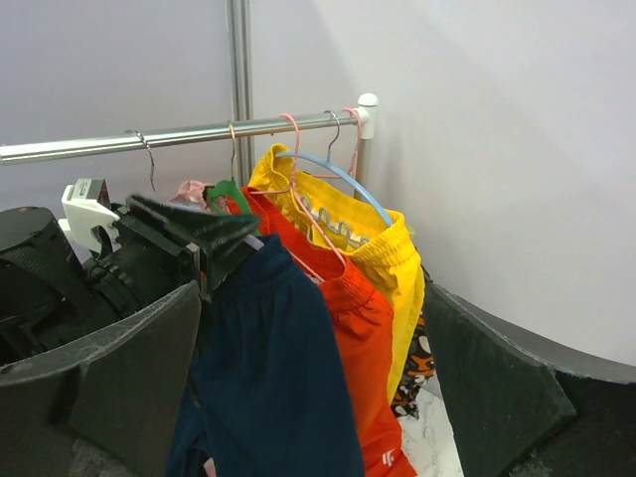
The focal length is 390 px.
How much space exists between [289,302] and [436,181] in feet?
1.163

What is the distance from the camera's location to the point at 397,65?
0.600m

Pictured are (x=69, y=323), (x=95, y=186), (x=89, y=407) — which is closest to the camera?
(x=89, y=407)

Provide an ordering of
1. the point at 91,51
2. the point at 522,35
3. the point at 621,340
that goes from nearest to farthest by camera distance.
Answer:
the point at 522,35 → the point at 621,340 → the point at 91,51

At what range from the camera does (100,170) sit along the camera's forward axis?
0.660 m

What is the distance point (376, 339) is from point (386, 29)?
0.460 metres

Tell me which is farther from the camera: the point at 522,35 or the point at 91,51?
the point at 91,51

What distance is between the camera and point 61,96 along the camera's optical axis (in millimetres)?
592

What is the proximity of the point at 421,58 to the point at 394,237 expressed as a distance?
28.6 cm

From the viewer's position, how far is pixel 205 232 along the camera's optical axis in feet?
1.093

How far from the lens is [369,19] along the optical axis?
0.601 meters

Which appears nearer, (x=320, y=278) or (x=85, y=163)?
(x=320, y=278)

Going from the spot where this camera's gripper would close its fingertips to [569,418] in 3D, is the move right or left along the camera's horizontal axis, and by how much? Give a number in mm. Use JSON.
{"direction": "right", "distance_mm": 44}

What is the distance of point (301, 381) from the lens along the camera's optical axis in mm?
431

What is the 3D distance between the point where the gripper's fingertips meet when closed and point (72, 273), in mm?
192

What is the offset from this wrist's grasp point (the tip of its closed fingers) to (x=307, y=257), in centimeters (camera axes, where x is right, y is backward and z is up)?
(-1.1, -41.1, -0.6)

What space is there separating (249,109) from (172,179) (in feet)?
0.736

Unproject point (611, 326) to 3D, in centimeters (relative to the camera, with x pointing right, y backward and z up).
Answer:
(41.8, -54.4, -12.4)

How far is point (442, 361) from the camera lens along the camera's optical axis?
0.126m

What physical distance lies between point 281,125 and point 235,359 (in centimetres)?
28.7

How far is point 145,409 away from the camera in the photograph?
101 mm

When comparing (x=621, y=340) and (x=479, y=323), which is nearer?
(x=479, y=323)

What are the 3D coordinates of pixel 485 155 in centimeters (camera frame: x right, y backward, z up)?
(24.9, -56.8, 12.3)

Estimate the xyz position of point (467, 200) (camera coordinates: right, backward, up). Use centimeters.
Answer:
(23.9, -61.1, 6.1)

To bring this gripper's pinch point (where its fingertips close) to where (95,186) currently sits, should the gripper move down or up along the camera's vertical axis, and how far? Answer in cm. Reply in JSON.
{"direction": "up", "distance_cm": 7.2}

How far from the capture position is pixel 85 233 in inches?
13.67

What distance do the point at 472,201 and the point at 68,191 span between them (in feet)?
1.764
